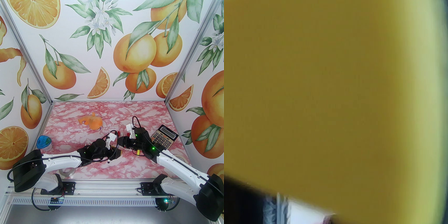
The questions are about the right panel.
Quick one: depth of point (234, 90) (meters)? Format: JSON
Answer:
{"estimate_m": 0.038}
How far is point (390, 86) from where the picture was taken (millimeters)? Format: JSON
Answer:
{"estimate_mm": 30}
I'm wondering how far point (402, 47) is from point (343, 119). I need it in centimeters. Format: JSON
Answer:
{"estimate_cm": 0.9}
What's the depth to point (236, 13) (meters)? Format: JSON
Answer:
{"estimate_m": 0.034}
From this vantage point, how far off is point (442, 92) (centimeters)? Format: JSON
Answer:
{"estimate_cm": 3.0}
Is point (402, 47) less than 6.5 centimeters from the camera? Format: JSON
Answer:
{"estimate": true}
